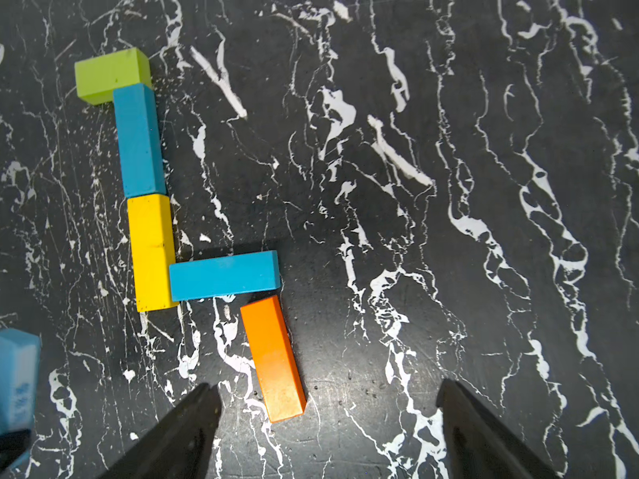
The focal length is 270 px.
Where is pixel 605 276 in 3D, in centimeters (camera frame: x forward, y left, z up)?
(19.3, -21.7, -2.6)

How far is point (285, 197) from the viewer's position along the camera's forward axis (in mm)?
232

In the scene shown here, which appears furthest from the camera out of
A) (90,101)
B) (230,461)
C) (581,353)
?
(90,101)

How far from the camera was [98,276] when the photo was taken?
0.255m

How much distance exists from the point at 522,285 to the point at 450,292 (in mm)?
55

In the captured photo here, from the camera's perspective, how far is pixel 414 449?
0.210m

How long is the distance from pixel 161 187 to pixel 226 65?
4.55 inches

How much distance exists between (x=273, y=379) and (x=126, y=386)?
0.473 ft

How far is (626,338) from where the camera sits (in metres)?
0.190

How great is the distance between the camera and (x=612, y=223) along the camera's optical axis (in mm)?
194

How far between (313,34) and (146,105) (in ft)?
0.509

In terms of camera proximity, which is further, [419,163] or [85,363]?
[85,363]

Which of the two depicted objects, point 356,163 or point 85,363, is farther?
point 85,363

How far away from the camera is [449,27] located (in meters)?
0.217

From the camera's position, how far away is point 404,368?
213mm

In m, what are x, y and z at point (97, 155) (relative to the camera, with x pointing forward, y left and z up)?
(0.259, 0.206, 0.073)

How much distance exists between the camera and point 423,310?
0.213 metres
